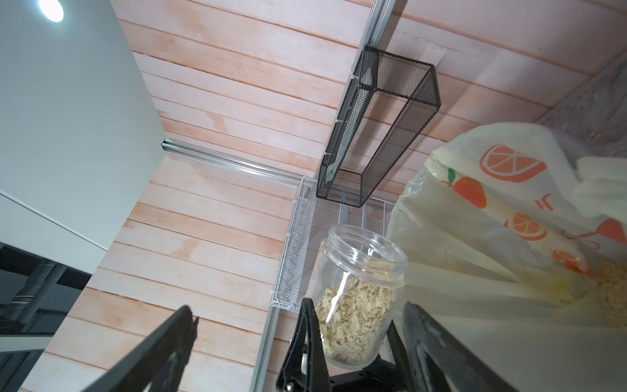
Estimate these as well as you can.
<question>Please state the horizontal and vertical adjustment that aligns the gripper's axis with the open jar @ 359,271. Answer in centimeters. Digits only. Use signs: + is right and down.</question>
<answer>4, 4</answer>
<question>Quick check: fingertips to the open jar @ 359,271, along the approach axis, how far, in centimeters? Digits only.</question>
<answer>6</answer>
